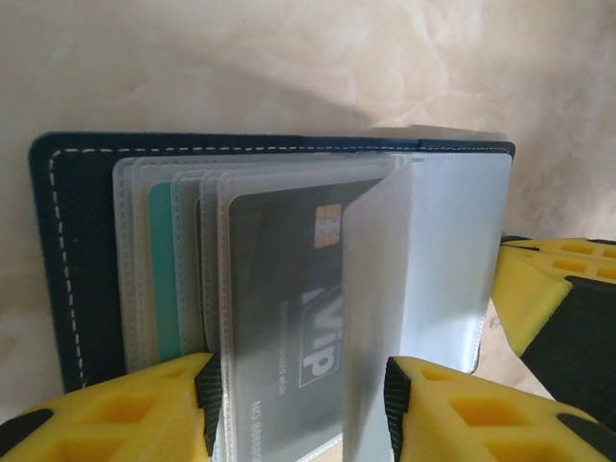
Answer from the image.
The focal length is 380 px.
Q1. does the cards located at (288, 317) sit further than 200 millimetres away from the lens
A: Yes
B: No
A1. B

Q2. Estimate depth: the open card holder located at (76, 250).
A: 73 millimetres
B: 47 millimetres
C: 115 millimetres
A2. A

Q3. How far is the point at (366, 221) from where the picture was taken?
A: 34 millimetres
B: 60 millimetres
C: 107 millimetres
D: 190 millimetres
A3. C

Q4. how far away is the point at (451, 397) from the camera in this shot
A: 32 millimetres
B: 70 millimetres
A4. B

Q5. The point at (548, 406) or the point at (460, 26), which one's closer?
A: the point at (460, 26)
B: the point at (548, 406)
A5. B

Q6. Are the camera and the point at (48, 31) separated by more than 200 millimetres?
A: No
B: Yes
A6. A

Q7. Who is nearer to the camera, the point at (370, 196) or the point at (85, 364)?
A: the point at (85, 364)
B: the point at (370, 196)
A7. A

